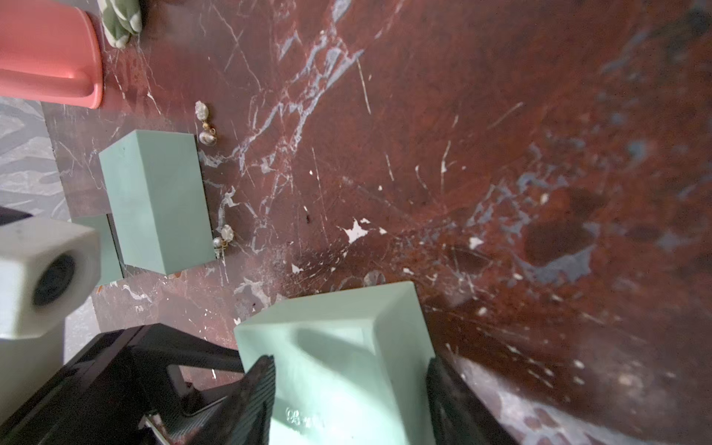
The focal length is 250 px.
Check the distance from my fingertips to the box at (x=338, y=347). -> 1.1 centimeters
